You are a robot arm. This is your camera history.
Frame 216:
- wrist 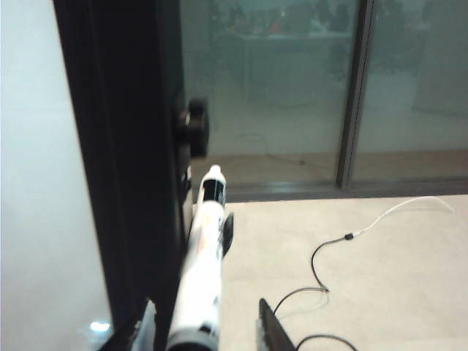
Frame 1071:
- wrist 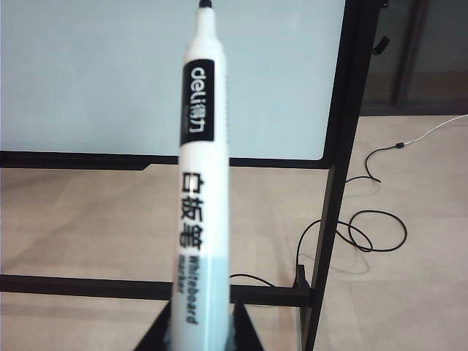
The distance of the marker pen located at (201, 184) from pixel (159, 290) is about seventy-one centimetres.
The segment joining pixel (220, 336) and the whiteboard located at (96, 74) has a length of forty-six centimetres.
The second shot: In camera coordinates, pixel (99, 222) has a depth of one hundred forty-one centimetres.
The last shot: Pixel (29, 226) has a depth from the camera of one hundred forty-one centimetres.
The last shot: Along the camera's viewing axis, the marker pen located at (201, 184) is nine centimetres out.
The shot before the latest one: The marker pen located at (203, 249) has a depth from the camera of thirteen centimetres.
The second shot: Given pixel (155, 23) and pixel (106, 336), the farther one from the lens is pixel (106, 336).
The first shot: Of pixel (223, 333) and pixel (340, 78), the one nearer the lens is pixel (223, 333).
